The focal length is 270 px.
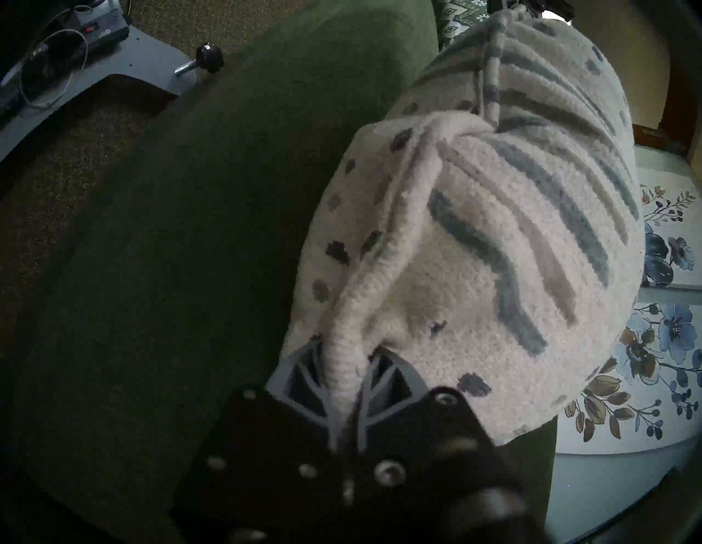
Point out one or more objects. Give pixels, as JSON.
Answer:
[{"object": "cushion", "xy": [475, 227]}]

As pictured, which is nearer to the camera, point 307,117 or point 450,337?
point 450,337

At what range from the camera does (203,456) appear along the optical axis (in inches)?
2.15

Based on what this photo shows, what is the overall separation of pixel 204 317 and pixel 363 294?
0.086 m

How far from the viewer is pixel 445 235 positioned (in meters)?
0.092

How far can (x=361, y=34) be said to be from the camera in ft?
1.000

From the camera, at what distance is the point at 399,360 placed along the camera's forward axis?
94mm

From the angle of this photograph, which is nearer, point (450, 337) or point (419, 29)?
point (450, 337)

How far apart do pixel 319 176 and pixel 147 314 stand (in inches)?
5.58

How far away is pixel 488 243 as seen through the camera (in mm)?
85

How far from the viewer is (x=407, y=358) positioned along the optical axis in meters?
0.098

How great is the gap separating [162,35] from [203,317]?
0.715 m

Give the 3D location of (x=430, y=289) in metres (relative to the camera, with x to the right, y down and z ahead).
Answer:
(0.030, 0.007, 0.093)

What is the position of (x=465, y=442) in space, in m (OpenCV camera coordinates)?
(0.029, 0.042, 0.058)

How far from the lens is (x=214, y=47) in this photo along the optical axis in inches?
16.00

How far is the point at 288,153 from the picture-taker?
192 mm

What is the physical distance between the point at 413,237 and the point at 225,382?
0.106 meters

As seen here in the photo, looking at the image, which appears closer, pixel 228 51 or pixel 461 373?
pixel 461 373
